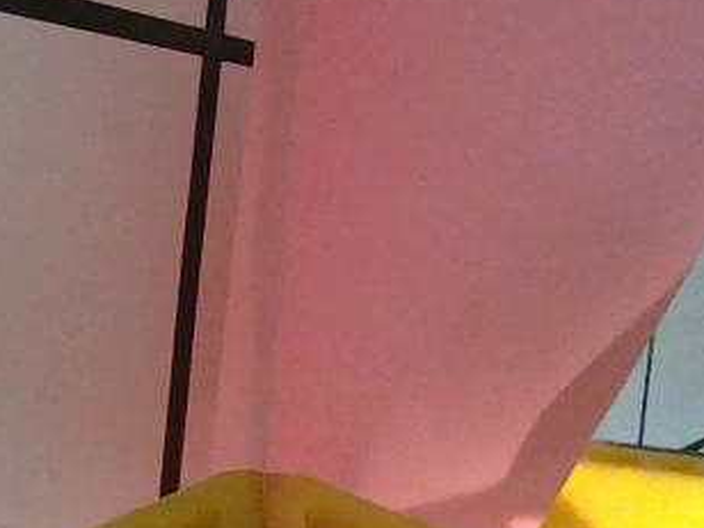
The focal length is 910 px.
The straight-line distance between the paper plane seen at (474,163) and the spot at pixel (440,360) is 0.037 m.
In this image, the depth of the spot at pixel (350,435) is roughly 0.157 m.
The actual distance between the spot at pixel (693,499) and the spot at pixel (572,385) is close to 0.033 m.
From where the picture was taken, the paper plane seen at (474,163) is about 0.172 m away.
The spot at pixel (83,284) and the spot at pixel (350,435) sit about 0.059 m from each other.
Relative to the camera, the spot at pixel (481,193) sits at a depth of 0.173 m.
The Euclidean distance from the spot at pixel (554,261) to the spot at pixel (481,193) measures 0.028 m.
